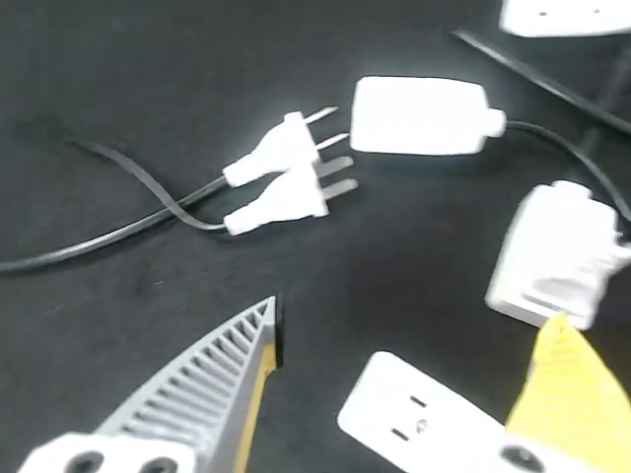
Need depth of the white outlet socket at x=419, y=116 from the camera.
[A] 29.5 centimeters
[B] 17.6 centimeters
[B]
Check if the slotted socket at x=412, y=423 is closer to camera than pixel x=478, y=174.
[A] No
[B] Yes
[B]
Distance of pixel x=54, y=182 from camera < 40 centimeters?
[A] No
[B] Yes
[B]
